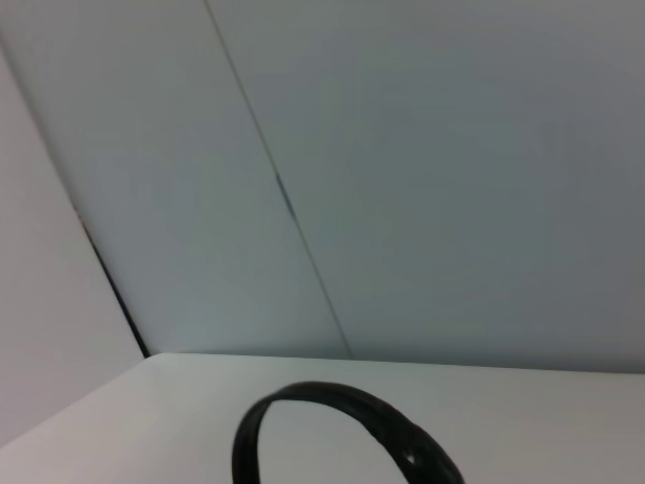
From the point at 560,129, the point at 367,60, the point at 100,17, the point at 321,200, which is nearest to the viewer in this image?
the point at 560,129

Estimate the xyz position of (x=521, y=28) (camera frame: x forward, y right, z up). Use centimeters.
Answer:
(42.0, 13.1, 14.1)

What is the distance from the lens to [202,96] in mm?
643

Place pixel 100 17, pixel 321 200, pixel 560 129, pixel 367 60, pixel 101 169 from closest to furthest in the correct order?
pixel 560 129
pixel 367 60
pixel 321 200
pixel 100 17
pixel 101 169

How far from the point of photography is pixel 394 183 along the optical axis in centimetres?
53.7

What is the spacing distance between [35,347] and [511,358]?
0.606 metres

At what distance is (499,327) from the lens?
53.0 centimetres

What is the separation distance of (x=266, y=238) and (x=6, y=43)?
17.76 inches

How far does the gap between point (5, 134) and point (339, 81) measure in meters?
0.509

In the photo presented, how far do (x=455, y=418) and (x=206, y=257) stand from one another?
38.6cm

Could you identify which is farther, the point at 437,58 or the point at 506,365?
the point at 506,365

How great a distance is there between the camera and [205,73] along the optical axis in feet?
2.057

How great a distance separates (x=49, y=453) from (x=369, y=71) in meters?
0.541

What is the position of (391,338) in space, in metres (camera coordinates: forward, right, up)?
(0.617, 0.067, -0.094)

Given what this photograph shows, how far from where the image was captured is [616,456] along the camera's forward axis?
1.224ft

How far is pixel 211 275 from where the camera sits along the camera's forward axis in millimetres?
765

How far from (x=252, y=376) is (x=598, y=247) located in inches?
15.71

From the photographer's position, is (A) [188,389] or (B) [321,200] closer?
(B) [321,200]

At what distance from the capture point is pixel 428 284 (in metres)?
0.559

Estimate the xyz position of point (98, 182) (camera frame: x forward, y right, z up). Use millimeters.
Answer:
(829, -290, 77)

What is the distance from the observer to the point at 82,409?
81.8 centimetres

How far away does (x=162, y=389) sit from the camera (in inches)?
30.56

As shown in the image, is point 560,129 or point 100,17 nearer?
point 560,129
